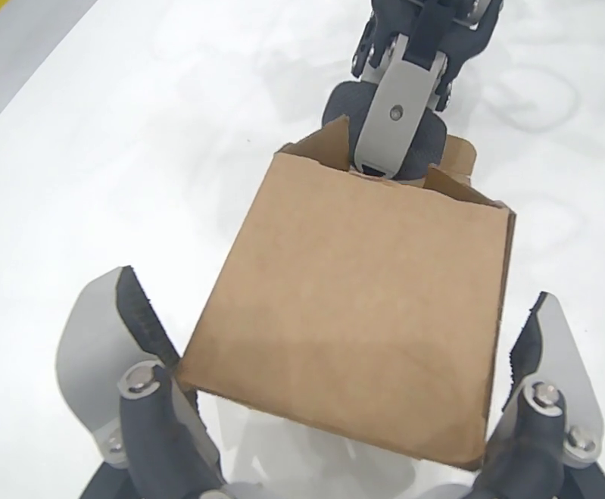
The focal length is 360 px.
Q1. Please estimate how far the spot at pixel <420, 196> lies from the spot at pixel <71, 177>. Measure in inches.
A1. Best guess: 8.7 in.

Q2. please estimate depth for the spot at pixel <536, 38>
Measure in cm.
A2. Its depth is about 26.9 cm.

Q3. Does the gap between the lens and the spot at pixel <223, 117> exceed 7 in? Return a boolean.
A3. true

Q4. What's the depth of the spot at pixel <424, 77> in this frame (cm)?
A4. About 13.8 cm.

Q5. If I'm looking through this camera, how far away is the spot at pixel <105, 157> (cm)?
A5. It's about 24.5 cm away.

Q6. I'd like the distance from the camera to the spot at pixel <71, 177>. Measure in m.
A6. It's roughly 0.239 m from the lens.

